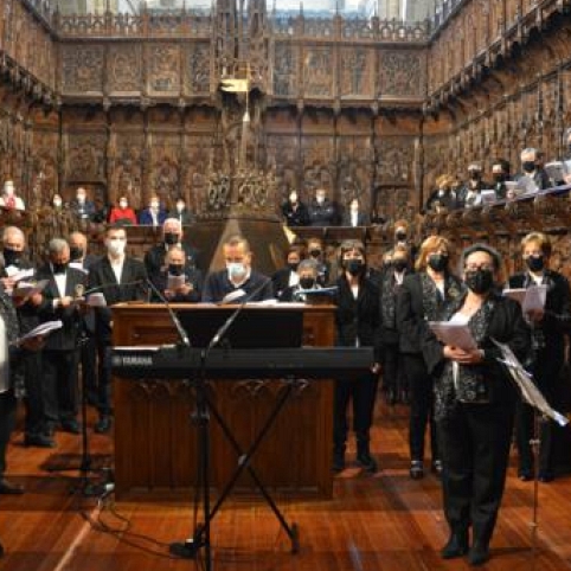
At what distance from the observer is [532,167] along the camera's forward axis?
998 centimetres

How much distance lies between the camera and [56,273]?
282 inches

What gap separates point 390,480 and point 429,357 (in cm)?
167

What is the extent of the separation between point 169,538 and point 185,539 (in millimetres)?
86

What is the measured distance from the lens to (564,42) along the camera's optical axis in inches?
464

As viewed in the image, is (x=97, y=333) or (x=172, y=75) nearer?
(x=97, y=333)

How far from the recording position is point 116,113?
19.1 meters

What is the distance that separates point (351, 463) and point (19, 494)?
2.29m

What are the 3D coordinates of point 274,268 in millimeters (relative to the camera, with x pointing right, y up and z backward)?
(-148, 227, -11358)

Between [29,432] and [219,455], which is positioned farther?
[29,432]

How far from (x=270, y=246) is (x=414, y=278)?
20.5 ft

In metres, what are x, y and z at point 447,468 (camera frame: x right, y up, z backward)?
(0.81, -0.92, -4.30)

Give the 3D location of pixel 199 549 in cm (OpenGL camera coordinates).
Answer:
(-43, -132, -431)

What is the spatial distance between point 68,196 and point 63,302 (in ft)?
42.3

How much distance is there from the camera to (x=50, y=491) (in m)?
5.53

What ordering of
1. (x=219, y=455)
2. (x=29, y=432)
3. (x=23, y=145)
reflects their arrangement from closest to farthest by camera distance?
(x=219, y=455), (x=29, y=432), (x=23, y=145)

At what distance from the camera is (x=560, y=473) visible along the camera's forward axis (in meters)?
5.95

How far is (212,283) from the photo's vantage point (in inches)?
240

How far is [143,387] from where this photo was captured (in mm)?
5198

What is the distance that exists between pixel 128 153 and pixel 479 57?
821 cm

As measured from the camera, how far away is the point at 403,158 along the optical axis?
19.1 meters

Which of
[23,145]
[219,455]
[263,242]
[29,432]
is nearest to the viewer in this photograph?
[219,455]

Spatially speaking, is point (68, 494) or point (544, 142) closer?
point (68, 494)
